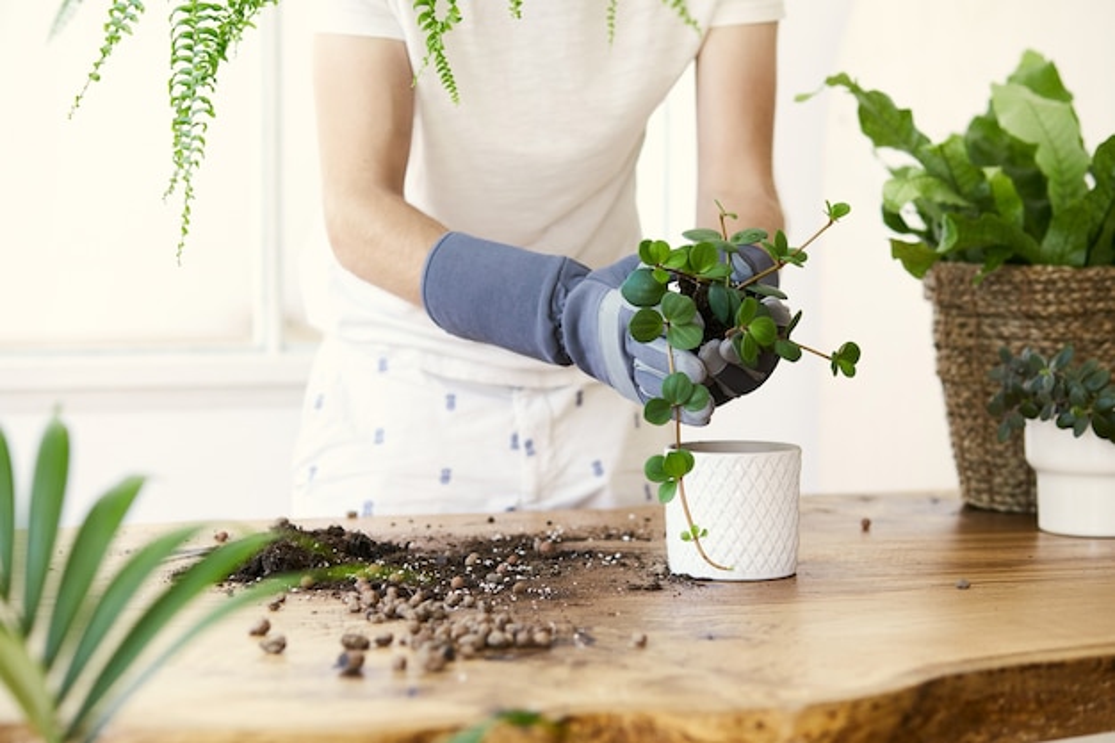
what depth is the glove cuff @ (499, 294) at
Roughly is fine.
Close to 205 cm.

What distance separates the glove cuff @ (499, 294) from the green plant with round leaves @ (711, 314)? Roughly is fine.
Roughly 27 cm in a straight line.

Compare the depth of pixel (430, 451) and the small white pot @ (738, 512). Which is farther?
pixel (430, 451)

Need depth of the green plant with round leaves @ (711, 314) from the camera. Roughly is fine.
Depth: 186 cm.

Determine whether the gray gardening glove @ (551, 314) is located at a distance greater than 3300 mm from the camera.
No.

